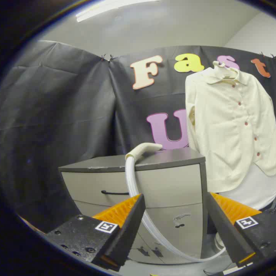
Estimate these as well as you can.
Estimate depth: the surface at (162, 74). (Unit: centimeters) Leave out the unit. 79.4
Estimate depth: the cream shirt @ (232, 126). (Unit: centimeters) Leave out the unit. 36.4
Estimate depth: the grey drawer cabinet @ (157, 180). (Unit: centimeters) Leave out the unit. 31.0
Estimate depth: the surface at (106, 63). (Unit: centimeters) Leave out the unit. 89.4
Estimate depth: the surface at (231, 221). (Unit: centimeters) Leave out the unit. 5.4
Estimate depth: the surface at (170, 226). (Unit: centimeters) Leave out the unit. 30.4
